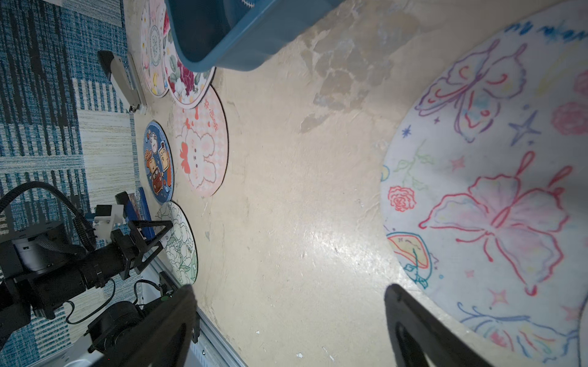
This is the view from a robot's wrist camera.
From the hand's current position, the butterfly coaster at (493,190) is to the right.
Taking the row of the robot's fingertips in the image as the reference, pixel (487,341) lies below it.
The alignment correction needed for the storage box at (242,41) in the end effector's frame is 4.0 centimetres to the left and 10.8 centimetres up.
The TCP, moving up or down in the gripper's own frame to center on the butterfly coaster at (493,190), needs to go 2.6 centimetres up.
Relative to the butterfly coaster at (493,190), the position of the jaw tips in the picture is lower.
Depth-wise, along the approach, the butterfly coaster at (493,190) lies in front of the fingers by 5.0 centimetres.
